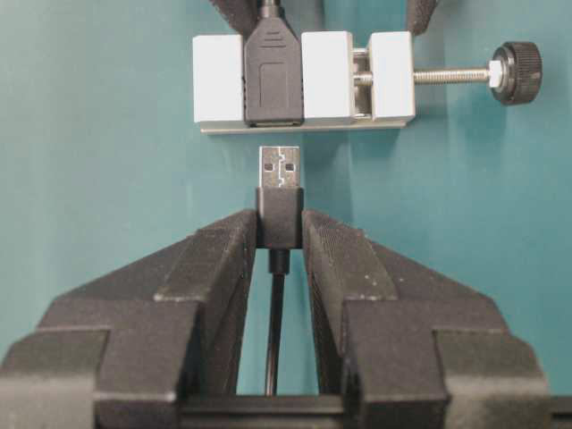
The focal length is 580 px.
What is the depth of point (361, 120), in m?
0.172
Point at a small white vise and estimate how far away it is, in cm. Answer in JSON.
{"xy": [326, 77], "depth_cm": 15.6}
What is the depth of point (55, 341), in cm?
7.5
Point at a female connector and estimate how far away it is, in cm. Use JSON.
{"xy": [270, 77], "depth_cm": 15.3}
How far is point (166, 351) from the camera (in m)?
0.074
